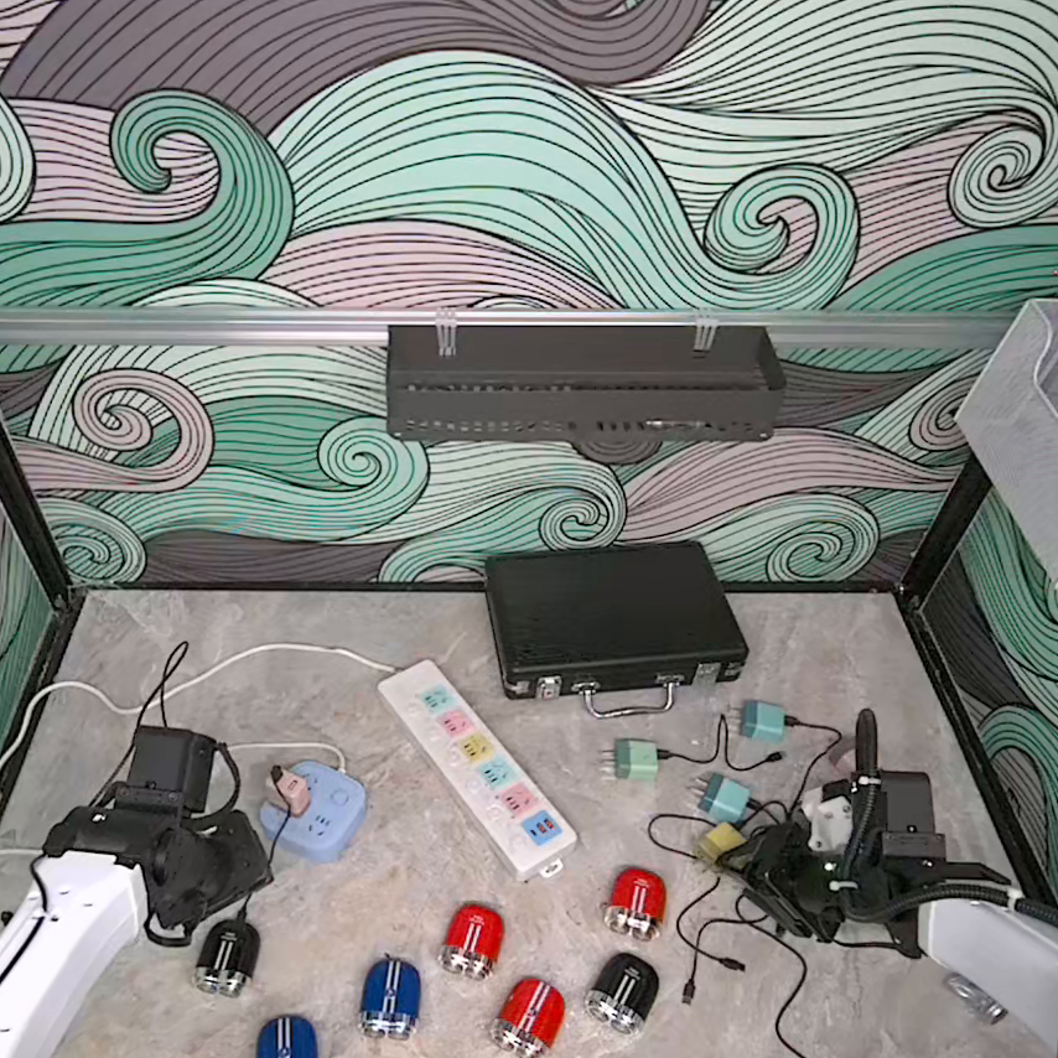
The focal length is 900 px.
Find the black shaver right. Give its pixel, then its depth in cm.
(623, 992), 84.7 cm
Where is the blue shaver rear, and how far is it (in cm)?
(390, 986), 85.6 cm
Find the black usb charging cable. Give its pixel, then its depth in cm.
(722, 753), 105.6 cm
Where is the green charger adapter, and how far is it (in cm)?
(636, 761), 103.4 cm
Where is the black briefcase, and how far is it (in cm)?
(625, 649), 107.9 cm
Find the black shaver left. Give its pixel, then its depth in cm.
(228, 960), 87.1 cm
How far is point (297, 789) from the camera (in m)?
0.946
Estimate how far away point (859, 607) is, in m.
1.225
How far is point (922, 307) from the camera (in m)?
0.975
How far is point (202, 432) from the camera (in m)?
1.102
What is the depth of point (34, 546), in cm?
119.1
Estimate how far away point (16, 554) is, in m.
1.176
